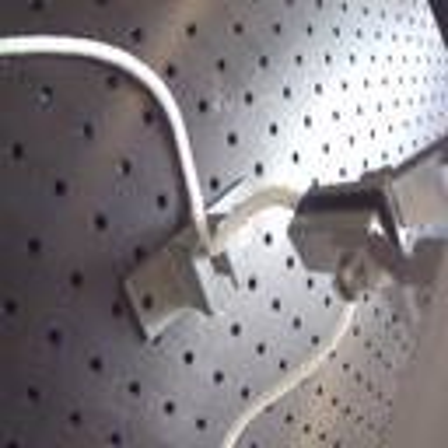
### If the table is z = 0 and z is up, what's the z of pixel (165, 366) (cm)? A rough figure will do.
Pixel (165, 366) is 0 centimeters above the table.

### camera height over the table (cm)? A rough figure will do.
The camera is 18 centimeters above the table.

